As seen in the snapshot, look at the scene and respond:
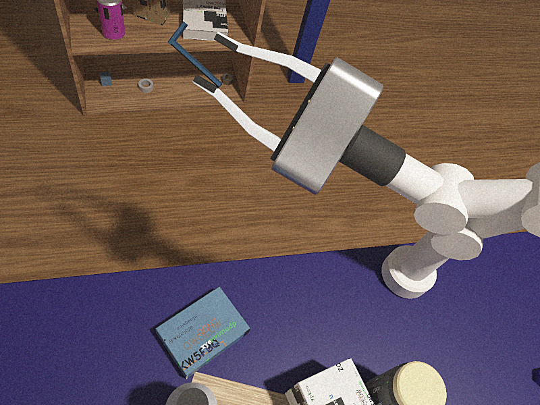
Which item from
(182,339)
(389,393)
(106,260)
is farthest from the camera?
(106,260)

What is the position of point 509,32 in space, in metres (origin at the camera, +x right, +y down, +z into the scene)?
(1.176, -0.837, 2.206)

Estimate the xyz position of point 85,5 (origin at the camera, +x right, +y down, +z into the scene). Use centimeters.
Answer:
(-57.1, -61.1, 139.0)

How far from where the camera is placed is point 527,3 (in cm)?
238.1

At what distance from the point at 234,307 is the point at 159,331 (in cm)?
10.1

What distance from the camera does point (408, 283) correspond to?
65.2 cm

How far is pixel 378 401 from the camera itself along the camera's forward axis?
529 mm

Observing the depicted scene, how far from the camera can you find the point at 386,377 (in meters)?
0.520

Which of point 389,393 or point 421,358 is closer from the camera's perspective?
point 389,393

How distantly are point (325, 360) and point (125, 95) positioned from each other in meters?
1.256

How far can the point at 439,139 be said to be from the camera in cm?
173.3

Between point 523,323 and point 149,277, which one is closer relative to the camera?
point 149,277

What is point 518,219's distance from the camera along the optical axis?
0.484 meters

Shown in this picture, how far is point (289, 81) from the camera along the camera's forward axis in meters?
1.737

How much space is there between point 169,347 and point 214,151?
40.11 inches

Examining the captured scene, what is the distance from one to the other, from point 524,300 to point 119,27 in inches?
48.12

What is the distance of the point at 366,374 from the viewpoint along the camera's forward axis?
1.996ft
